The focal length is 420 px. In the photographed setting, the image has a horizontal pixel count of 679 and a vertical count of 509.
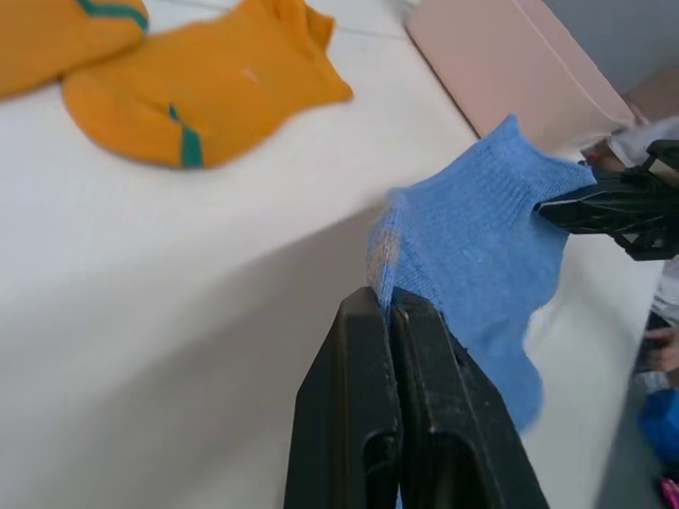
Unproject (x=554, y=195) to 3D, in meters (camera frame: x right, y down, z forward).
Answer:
(0.108, -0.029, 0.208)

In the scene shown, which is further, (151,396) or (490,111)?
(490,111)

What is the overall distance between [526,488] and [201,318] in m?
0.139

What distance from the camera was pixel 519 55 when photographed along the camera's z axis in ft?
1.220

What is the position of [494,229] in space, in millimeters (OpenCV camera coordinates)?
(69, -11, 183)

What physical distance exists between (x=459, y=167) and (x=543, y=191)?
6.0cm

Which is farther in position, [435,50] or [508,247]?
[435,50]

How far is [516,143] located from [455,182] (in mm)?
51

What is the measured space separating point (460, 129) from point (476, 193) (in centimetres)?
26.6

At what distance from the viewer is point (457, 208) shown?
0.544 ft

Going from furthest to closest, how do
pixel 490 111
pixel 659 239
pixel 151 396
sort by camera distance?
pixel 490 111
pixel 659 239
pixel 151 396

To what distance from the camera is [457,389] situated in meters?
0.062

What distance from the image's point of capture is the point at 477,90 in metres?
0.407

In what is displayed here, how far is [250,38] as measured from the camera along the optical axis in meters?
0.280

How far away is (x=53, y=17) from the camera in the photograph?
0.193 metres

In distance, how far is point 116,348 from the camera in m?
0.144

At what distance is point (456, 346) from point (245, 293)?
12.8 centimetres

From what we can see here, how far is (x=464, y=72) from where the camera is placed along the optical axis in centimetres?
41.2

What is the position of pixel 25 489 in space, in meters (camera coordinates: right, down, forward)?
(-0.086, 0.065, 0.114)

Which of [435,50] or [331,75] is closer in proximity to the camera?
[331,75]

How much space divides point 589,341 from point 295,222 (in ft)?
0.885

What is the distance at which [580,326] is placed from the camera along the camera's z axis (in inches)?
13.47

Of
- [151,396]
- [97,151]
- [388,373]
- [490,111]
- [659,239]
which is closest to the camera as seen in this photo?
[388,373]
